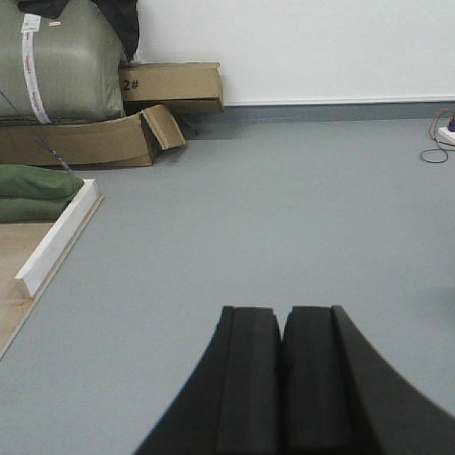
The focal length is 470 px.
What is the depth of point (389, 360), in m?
1.24
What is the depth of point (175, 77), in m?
2.40
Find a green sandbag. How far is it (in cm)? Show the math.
Position in the image: (23, 181)
Edge pixels: (29, 166), (29, 197)
Size in pixels = 197 - 166 = 31 px
Actual size ≈ 12.7 cm
Distance from the camera = focal length × actual size / size in pixels = 470 × 12.7 / 31 = 192.5 cm
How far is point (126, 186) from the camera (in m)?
2.15
